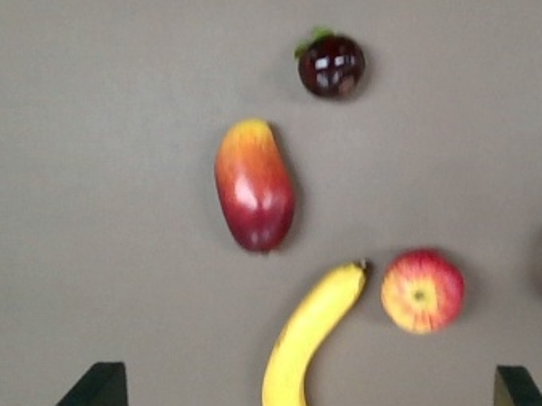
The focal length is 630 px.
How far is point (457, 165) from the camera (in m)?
0.59
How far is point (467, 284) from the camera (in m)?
0.59
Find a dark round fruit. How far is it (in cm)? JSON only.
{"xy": [332, 65], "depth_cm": 54.8}
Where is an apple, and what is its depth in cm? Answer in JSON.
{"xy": [425, 287], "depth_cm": 52.7}
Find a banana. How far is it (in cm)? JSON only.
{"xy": [332, 298], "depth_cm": 56.2}
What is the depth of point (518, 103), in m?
0.58
